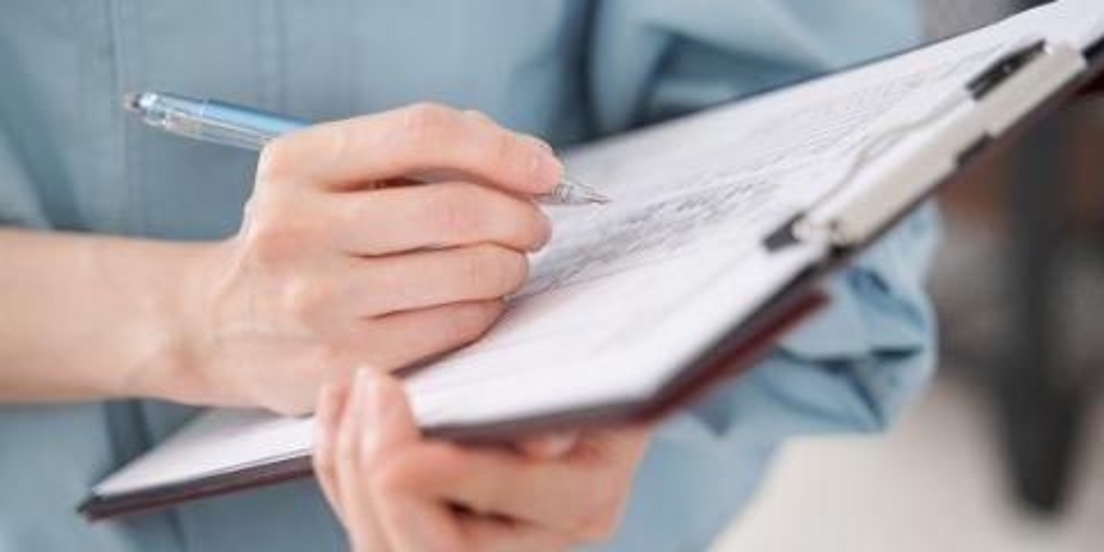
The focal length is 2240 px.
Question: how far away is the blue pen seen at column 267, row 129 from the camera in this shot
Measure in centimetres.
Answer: Approx. 62.4 centimetres.

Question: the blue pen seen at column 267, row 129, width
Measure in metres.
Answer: Approx. 0.010 metres.

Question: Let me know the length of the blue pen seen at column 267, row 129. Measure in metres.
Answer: Approx. 0.138 metres.

